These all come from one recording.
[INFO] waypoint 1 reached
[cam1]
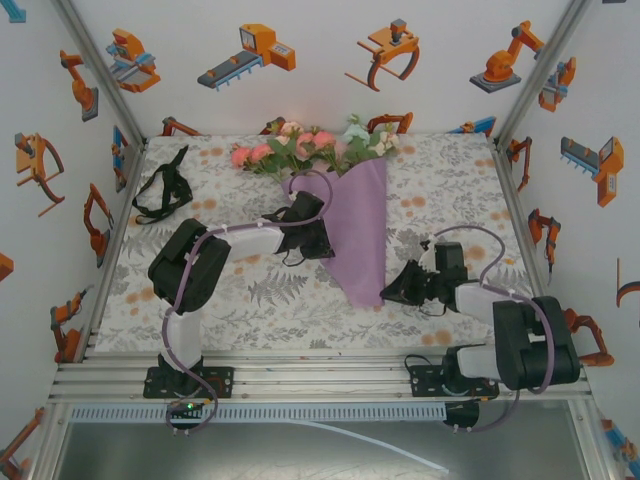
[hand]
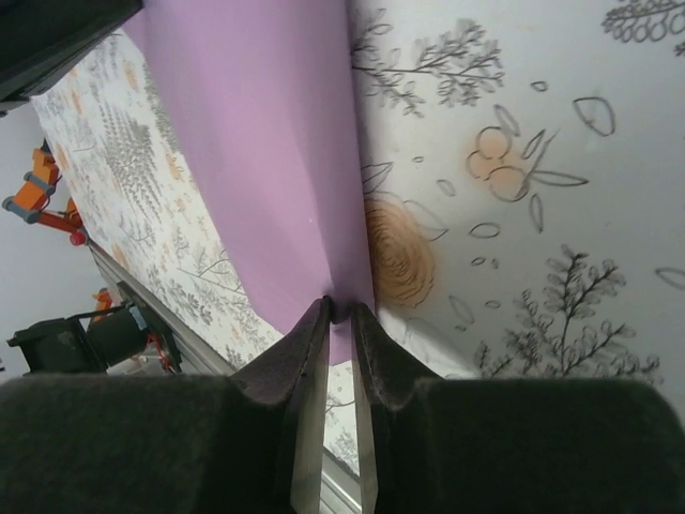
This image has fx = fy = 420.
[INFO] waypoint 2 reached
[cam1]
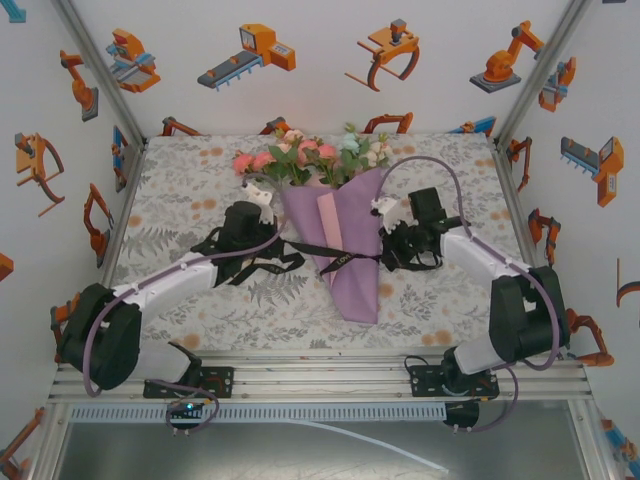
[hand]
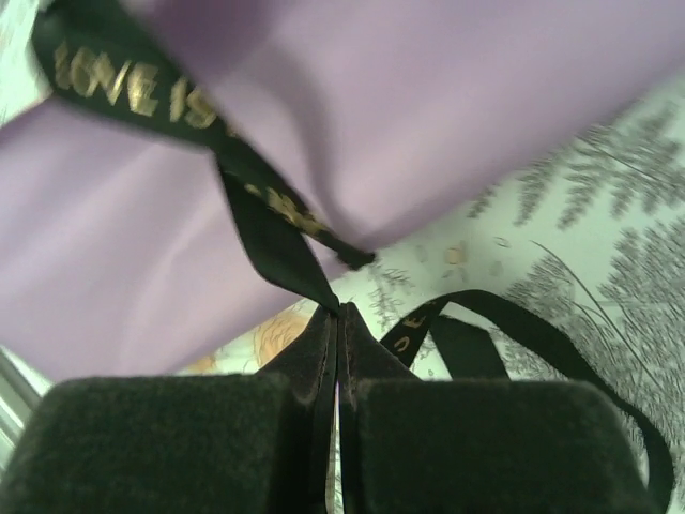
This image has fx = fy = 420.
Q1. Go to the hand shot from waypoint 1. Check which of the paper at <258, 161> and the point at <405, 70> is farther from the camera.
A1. the paper at <258, 161>

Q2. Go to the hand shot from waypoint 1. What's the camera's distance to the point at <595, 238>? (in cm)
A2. 8.6 cm

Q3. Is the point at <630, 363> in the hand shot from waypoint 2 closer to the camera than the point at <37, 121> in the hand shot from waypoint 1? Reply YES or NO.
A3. YES

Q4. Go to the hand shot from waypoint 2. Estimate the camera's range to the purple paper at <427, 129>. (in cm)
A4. 16.4 cm

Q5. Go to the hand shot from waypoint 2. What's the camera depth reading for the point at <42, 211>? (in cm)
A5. 19.2 cm

